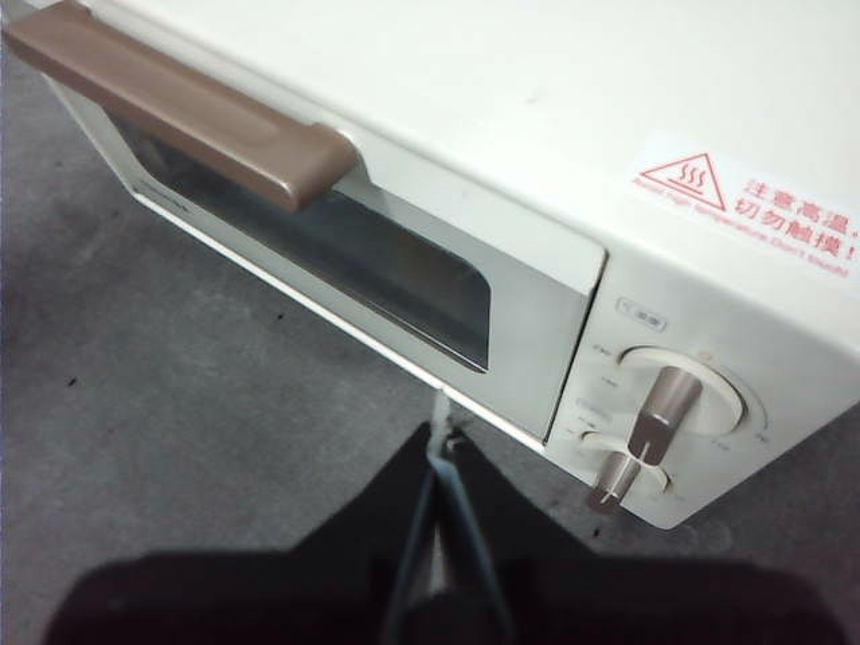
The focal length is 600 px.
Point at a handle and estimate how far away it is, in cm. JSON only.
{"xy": [285, 160], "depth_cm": 17.2}
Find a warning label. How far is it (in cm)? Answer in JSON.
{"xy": [679, 175], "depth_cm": 14.9}
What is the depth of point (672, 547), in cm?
29.4
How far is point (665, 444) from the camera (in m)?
0.163
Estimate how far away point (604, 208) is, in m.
0.145
